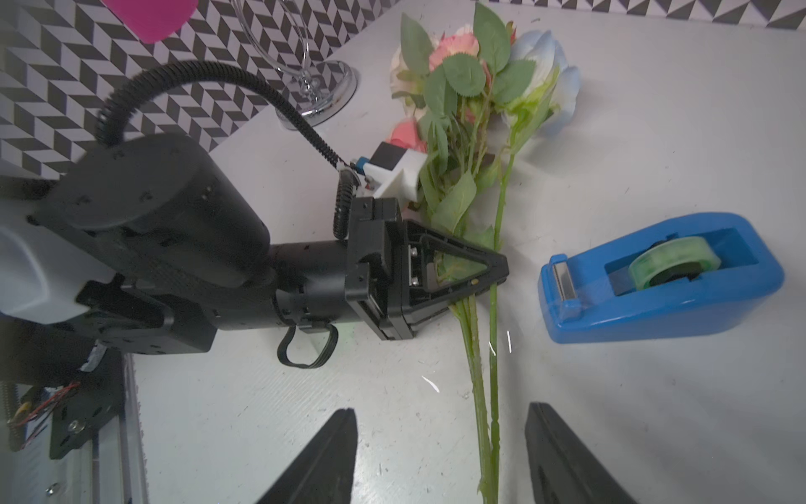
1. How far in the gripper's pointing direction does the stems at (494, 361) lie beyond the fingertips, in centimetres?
8.6 centimetres.
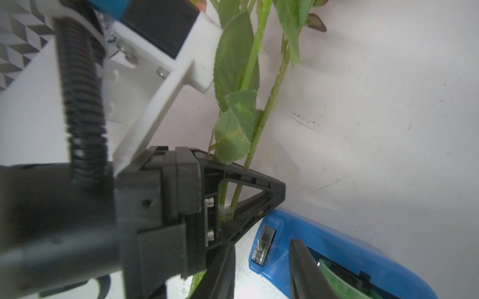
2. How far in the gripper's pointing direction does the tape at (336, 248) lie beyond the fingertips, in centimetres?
1.7 centimetres.
